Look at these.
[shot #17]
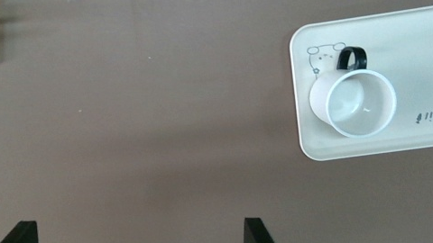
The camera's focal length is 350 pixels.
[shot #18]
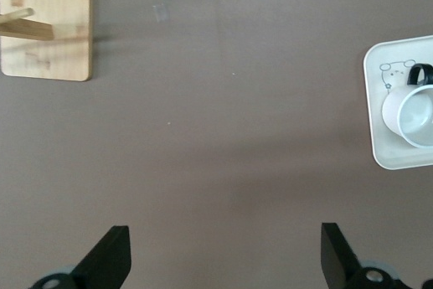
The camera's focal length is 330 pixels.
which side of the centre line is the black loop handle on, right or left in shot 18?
right
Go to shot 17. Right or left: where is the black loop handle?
right
